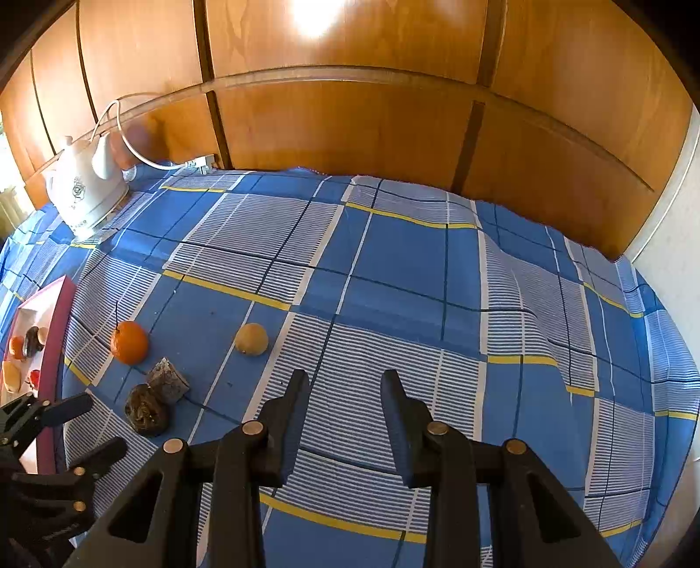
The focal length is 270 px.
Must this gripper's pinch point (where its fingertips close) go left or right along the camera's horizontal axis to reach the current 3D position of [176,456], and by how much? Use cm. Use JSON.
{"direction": "left", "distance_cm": 5.1}

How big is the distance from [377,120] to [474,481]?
381 mm

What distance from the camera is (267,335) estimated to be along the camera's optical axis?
222 millimetres

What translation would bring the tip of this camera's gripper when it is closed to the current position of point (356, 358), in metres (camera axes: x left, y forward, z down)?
(-0.008, 0.082, 0.007)

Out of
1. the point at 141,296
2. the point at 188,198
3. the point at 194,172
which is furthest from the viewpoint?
the point at 194,172

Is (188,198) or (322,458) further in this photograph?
(188,198)

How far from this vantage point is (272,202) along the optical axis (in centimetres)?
32.2

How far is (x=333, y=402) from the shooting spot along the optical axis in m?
0.192

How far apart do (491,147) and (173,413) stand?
0.468 metres

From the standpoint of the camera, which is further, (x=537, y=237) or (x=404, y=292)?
(x=537, y=237)

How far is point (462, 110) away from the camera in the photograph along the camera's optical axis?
25.2 centimetres

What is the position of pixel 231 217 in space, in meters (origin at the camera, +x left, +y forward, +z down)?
(0.144, 0.308, -0.111)

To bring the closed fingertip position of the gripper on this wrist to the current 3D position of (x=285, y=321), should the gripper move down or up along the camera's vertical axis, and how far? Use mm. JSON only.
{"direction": "up", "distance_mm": 22}

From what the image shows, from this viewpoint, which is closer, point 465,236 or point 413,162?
point 465,236

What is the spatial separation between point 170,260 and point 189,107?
11.35 inches

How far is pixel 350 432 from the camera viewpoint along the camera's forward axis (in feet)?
0.585

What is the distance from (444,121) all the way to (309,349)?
0.323 metres

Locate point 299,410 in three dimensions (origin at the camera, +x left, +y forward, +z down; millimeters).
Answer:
(17, 94, 39)

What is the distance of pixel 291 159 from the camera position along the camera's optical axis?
37.6 centimetres

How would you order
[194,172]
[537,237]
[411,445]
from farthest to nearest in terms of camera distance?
[194,172]
[537,237]
[411,445]

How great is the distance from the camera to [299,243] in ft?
0.920

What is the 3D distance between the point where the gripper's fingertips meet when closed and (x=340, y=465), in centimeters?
8.4

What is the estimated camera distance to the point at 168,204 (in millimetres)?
331

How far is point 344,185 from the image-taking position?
33.8cm

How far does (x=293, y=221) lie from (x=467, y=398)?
25.9cm

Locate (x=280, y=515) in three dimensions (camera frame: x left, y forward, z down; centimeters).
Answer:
(4.4, 14.0, 14.6)

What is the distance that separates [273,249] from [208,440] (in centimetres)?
19.8
